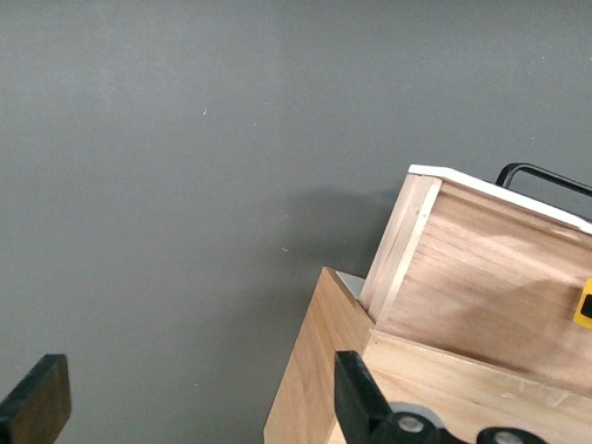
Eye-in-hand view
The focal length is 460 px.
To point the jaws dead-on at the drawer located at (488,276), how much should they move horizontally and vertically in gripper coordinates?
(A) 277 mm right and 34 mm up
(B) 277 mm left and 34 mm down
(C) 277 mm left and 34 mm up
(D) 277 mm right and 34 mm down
D

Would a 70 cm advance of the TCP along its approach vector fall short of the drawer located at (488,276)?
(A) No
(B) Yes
A

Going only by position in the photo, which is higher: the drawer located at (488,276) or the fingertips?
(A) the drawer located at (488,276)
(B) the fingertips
A

